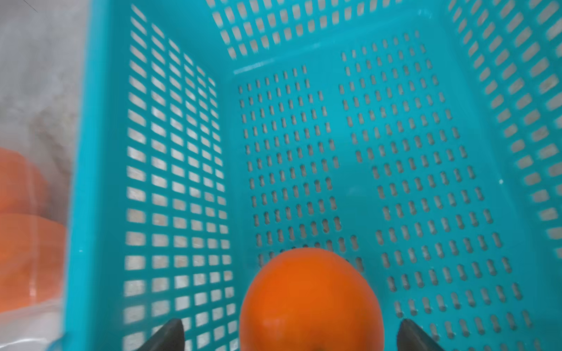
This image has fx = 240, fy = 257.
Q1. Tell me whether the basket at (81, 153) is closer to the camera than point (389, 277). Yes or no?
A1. yes

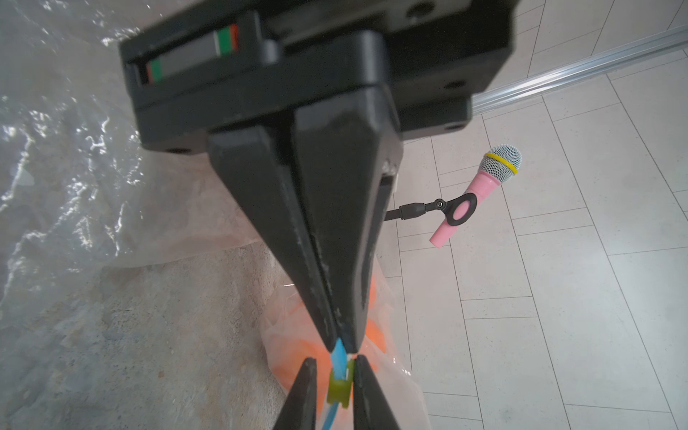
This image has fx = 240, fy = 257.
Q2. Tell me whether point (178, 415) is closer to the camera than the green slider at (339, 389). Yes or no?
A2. no

